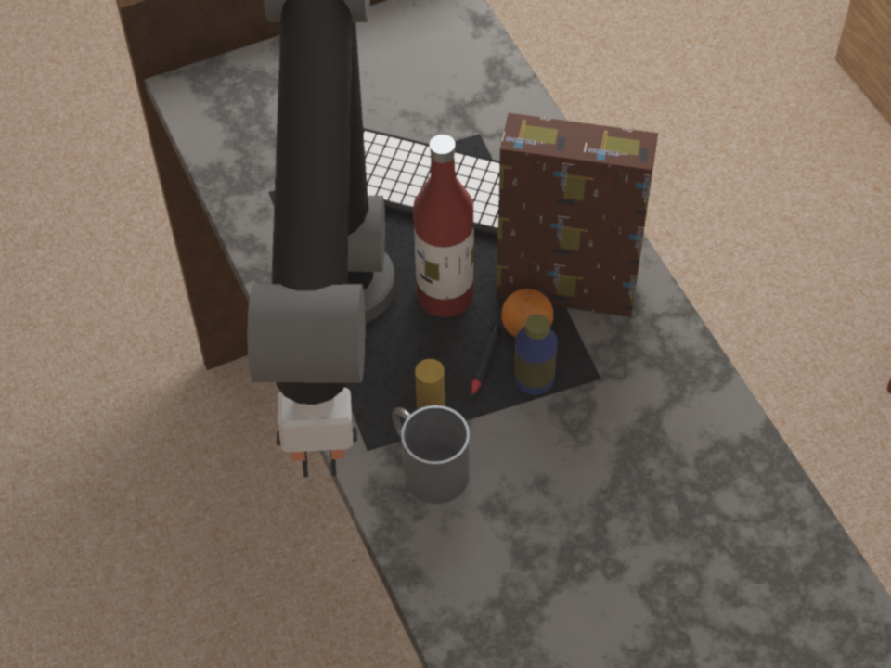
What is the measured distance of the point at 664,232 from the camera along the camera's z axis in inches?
126.17

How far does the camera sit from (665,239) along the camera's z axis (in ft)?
10.48

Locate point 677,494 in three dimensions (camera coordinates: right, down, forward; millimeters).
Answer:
(286, 199, 1976)

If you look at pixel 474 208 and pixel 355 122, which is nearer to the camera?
pixel 355 122

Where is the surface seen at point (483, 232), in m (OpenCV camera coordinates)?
(0.052, -0.140, 2.202)

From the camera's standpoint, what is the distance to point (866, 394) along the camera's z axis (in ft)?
9.77

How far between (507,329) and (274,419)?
3.184 feet

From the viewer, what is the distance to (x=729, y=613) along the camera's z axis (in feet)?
6.18

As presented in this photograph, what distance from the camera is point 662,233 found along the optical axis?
3.20m

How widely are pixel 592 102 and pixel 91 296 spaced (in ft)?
3.69

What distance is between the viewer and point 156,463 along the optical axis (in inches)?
114.60

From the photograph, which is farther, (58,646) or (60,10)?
(60,10)

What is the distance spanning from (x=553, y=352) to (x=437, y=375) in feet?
0.49

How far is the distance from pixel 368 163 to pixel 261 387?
84.2cm

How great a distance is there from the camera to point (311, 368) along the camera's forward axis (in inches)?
61.85

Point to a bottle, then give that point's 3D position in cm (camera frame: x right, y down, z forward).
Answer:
[444,236], at (-0.2, -12.2, 199.2)

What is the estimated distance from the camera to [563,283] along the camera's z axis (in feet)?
6.88

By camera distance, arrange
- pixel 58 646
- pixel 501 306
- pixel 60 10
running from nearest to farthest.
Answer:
1. pixel 501 306
2. pixel 58 646
3. pixel 60 10
